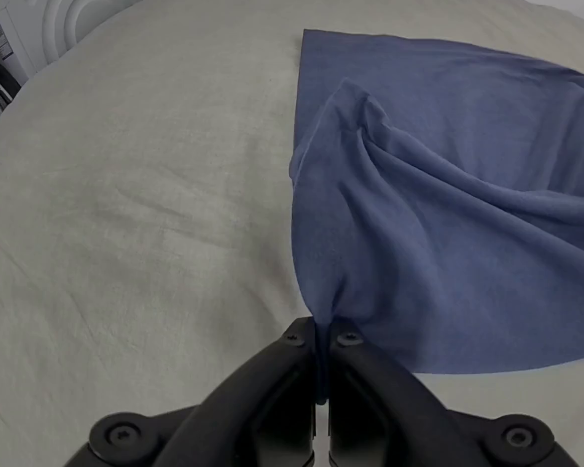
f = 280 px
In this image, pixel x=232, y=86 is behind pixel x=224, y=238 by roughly 70 millimetres.
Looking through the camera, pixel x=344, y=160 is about 164 millimetres away.
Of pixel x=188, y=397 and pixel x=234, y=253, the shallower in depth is pixel x=188, y=397.
